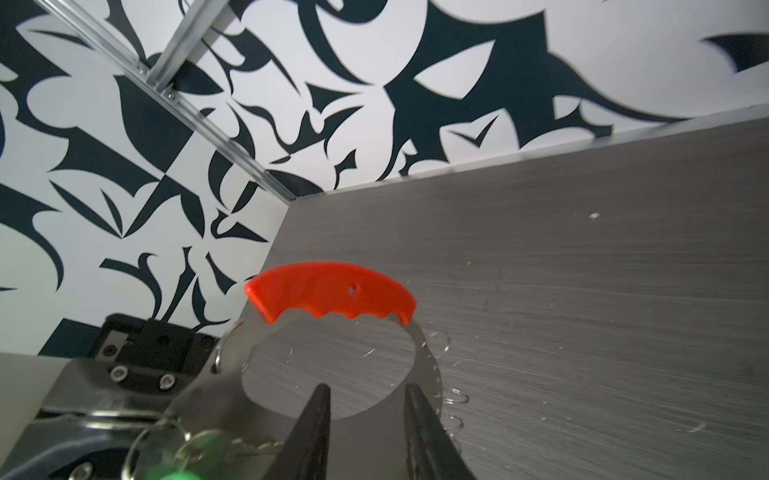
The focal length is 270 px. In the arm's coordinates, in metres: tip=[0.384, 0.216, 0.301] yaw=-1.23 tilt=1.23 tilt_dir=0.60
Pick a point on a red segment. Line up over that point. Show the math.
Red segment: at (319, 287)
Going straight down, the gripper lands at: (523, 446)
Gap right in the image ≈ -0.023 m
Gap up in the image ≈ 0.046 m
Image right, in the arm's axes = (cos(yaw), sin(yaw)) = (cos(-1.23), sin(-1.23)) = (0.334, -0.942)
Image up, in the arm's axes = (-sin(yaw), cos(yaw)) = (0.942, 0.334)
Move = gap right × image right + gap up × image up = -0.023 × (0.334, -0.942) + 0.046 × (0.942, 0.334) = (0.036, 0.037) m
Goal = tip + move = (0.384, 0.216) + (0.036, 0.037) = (0.420, 0.253) m
Length of the move = √(0.036² + 0.037²) = 0.052 m
Lined up before moving (within 0.02 m)? 0.052 ≥ 0.02, so no
